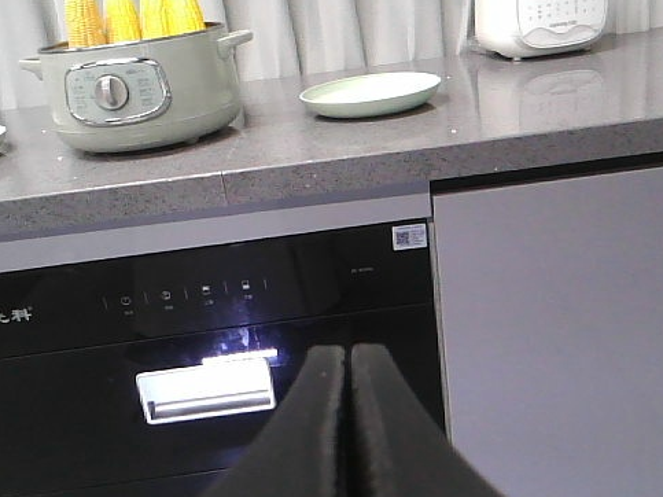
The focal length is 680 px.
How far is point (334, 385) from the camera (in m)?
0.099
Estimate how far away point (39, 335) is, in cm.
82.4
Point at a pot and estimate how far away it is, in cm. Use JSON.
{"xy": [151, 92], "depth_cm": 80.9}
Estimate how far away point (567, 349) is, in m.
0.853
